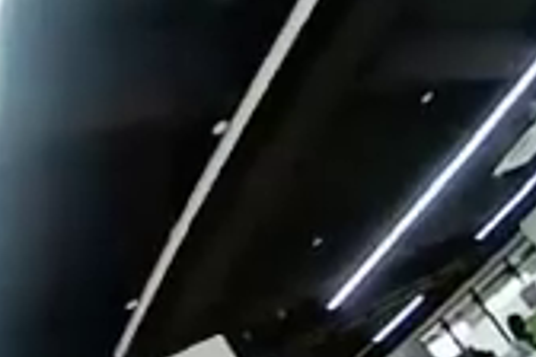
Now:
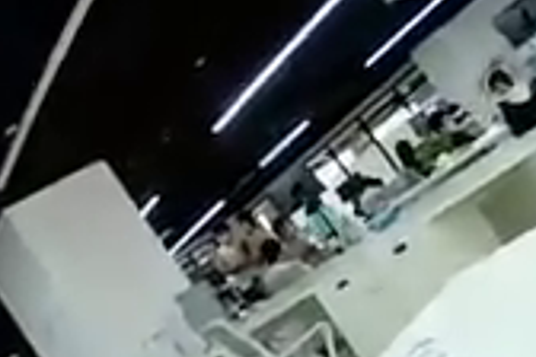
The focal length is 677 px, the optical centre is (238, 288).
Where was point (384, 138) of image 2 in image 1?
[496, 311]
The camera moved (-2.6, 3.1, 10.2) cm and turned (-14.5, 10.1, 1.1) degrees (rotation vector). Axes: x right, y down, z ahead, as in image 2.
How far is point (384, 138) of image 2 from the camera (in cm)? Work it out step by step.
Same point in image 1: (496, 311)
Lens distortion: too large to triangulate
Estimated depth ≈ 498.3 cm
